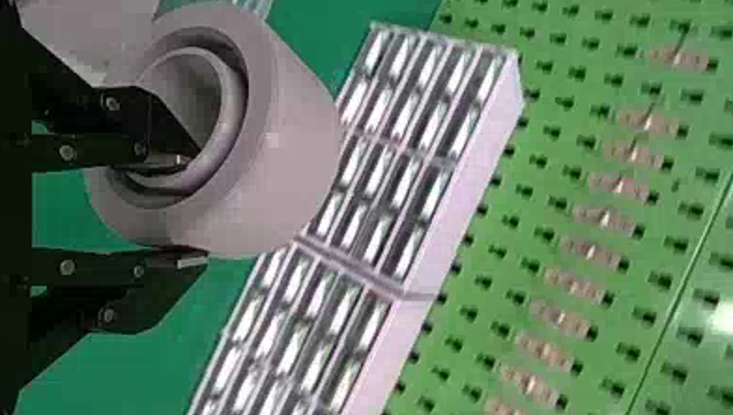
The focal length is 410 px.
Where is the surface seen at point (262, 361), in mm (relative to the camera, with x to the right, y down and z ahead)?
(-138, 206, 536)

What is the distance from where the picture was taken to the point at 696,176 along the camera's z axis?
1.701 ft

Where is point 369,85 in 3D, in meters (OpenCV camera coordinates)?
(0.004, -0.173, 0.571)

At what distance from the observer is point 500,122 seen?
0.55 meters

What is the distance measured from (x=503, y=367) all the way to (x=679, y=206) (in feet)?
1.04

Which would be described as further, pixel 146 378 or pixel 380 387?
pixel 380 387

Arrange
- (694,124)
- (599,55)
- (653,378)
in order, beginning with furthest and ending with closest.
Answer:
(599,55)
(694,124)
(653,378)

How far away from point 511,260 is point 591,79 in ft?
0.98

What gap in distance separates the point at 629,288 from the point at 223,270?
0.54 meters

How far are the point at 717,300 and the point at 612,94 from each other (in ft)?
1.00

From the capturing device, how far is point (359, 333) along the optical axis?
48.9 centimetres

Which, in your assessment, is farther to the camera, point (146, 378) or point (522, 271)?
point (522, 271)

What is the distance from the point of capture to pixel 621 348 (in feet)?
1.69

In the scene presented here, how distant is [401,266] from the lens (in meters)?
0.49

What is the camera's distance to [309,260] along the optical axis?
0.54 m

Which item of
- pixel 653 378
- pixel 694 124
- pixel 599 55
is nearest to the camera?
pixel 653 378

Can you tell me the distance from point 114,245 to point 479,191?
0.47m

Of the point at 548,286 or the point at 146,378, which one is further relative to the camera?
the point at 548,286

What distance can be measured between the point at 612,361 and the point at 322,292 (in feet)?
1.26

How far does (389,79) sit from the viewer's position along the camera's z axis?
1.827 ft

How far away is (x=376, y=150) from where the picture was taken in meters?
0.55

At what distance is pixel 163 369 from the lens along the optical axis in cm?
50.9

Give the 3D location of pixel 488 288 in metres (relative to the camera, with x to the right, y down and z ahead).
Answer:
(0.181, 0.121, 0.594)
